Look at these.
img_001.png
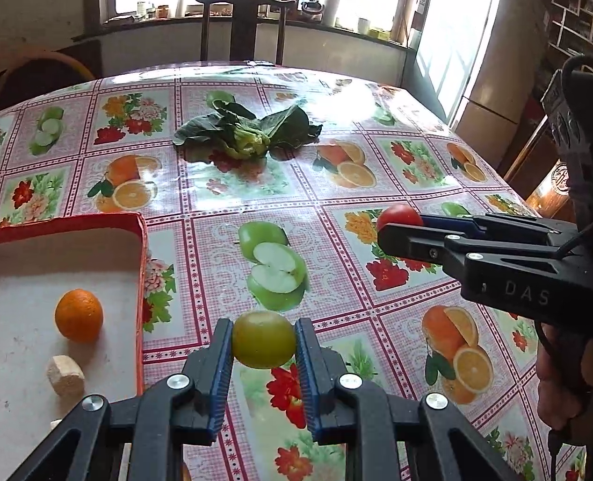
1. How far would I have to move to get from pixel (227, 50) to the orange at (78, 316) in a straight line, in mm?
1429
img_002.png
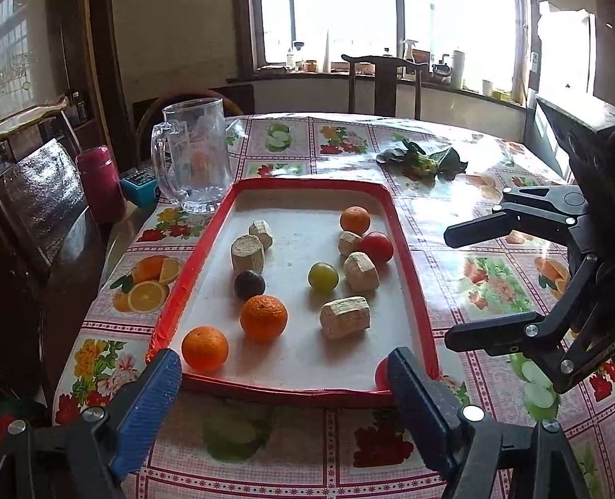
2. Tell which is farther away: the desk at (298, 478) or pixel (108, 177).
pixel (108, 177)
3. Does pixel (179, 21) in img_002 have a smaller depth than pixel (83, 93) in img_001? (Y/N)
N.
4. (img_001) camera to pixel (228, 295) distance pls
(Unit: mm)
198
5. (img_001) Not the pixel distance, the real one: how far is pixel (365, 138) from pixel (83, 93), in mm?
412
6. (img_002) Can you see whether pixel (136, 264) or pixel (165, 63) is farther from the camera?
pixel (165, 63)
